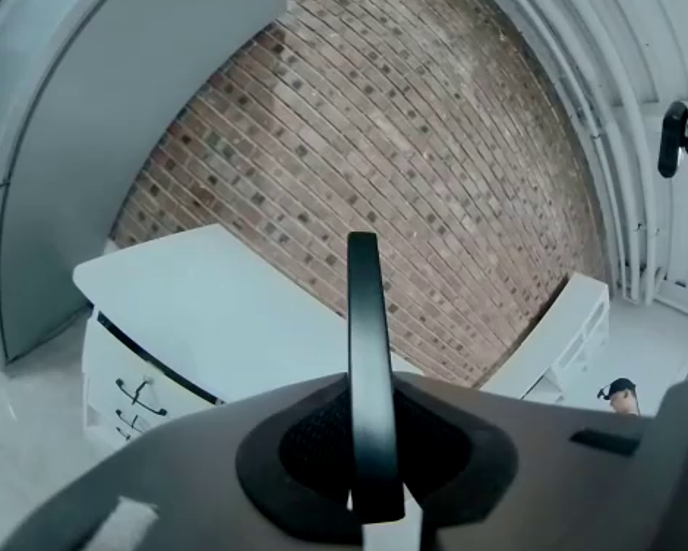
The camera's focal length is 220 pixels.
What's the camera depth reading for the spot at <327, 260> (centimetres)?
~89.5 cm
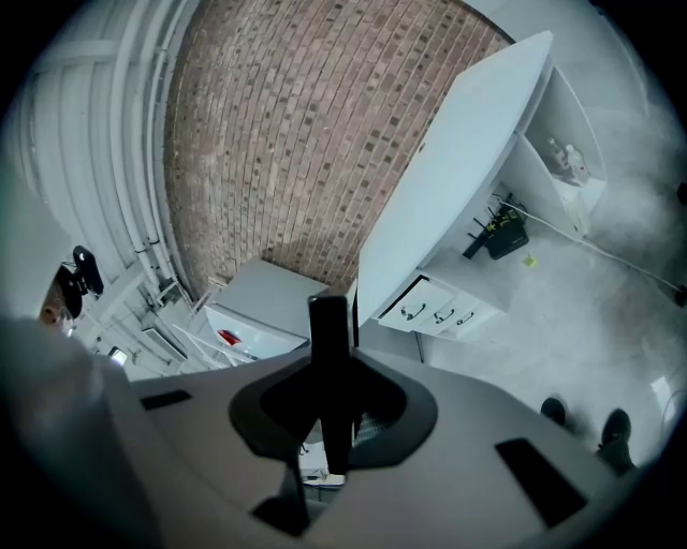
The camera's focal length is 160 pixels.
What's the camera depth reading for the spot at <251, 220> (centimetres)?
~108.3 cm
